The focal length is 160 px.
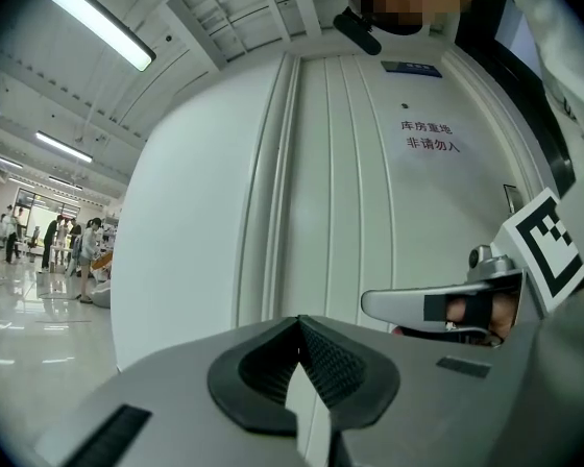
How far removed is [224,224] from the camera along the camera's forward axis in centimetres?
46.9

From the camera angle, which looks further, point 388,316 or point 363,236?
point 363,236

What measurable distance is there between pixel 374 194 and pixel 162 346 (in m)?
0.981

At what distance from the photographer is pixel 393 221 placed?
356 millimetres

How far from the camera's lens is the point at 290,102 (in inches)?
20.92

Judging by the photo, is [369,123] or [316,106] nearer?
[369,123]

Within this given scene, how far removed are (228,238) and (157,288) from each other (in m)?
0.446

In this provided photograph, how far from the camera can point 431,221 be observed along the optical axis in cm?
32.3

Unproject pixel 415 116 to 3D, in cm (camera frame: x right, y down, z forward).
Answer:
(42.0, -41.2, 38.7)

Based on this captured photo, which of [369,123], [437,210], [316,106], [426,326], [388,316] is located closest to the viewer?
[426,326]

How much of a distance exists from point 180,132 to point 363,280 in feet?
3.984

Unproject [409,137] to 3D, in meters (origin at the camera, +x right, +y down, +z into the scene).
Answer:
(0.364, -0.308, 0.383)

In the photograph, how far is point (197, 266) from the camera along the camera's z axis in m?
0.472

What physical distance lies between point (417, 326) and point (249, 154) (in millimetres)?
590

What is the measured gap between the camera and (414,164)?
0.365m

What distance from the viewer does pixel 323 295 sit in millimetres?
370

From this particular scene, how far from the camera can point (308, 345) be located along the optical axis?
0.087m

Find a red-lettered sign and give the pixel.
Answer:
(430, 141)
